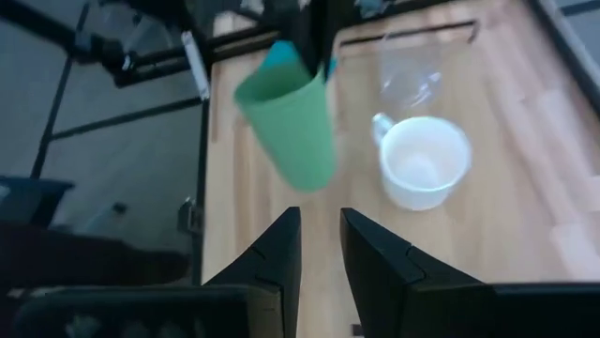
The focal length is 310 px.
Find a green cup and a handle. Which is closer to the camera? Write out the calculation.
Green cup: pixel (269, 112), depth ≈ 24.8 cm
Handle: pixel (382, 121), depth ≈ 37.2 cm
Compare the depths: 24.8 < 37.2
Answer: green cup
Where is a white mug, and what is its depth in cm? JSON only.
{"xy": [424, 145], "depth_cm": 34.3}
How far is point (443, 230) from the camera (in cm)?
36.4
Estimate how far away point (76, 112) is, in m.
2.154
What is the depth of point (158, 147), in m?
1.825
